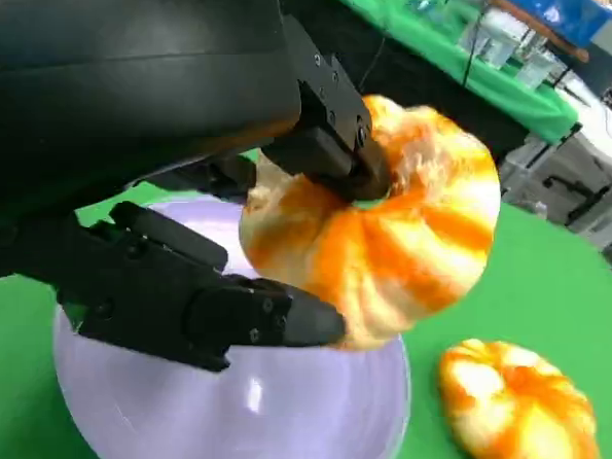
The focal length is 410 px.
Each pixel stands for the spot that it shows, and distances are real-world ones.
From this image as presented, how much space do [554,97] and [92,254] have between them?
3.187 feet

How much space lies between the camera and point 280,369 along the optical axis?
0.231 meters

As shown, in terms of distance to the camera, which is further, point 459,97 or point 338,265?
point 459,97

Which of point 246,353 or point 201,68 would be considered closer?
point 201,68

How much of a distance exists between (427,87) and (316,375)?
2.385 feet

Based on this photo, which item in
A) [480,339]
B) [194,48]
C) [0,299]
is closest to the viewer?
[194,48]

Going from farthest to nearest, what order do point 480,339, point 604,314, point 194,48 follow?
point 604,314 > point 480,339 > point 194,48

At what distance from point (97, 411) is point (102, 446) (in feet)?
0.054

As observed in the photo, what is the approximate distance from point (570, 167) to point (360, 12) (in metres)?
3.035

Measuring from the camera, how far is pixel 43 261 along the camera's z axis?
0.072m

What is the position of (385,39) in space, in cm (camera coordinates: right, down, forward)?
(15.0, -36.0, 76.8)

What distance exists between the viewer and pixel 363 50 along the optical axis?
785mm

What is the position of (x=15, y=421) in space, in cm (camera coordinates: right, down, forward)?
(-12.1, 8.1, 16.7)

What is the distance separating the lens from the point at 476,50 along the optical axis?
80.4cm

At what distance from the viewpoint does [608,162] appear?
0.921 metres

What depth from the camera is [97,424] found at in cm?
16.8

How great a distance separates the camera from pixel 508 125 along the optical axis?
843 mm

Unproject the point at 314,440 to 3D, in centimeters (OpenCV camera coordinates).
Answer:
(0.4, 11.1, 20.9)

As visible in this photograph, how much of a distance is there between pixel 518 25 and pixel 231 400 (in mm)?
871

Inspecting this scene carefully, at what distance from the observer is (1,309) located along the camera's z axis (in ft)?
0.644

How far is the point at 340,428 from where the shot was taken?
22.0 centimetres

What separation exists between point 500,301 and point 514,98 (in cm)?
57.7

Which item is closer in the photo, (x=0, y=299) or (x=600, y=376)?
(x=0, y=299)
